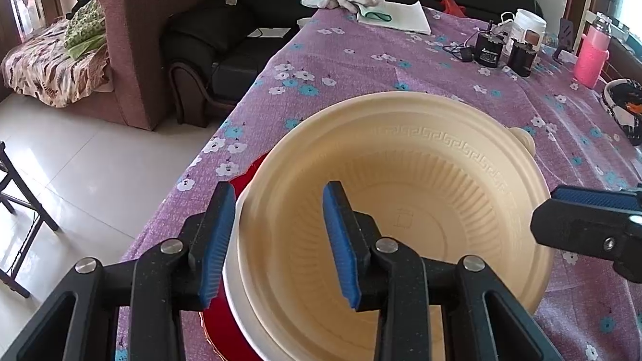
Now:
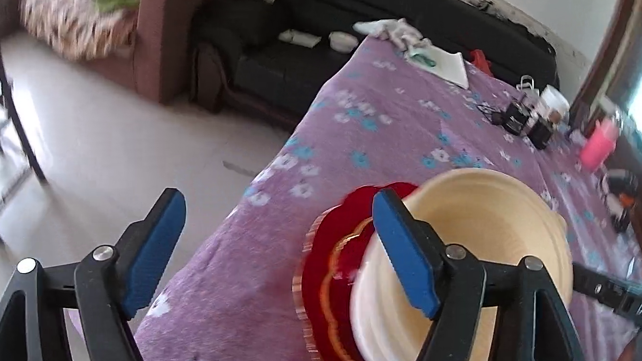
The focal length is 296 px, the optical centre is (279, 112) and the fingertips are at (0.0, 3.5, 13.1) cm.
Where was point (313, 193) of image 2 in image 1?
[238, 169]
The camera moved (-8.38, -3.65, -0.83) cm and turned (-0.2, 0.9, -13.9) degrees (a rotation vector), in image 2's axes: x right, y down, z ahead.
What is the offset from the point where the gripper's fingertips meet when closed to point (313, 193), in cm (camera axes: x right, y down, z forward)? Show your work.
Same point in image 1: (238, 169)
Lens distortion: small
With the camera's turn undone = (238, 169) rotated by (0.2, -0.9, 13.9) degrees = (221, 156)
Parallax in x = 221 − 313 = -92 px
Pixels from centre = 221 − 279 = -58 px
Depth = (focal length × move right − pixels from centre × move ahead) / parallax = (296 × (-8.38) − (-58) × (-0.83)) / (-92) = (-2480.48 − 48.14) / (-92) = -2528.62 / (-92) = 27.5 cm
Right of the camera ≈ 3.2 cm
Down from the camera ≈ 7.8 cm
From the fingertips = (right, down, depth) − fingertips = (3.2, 7.8, 27.5) − (0.0, 3.5, 13.1) = (3.2, 4.3, 14.4) cm
Is that point where the fingertips would close? no
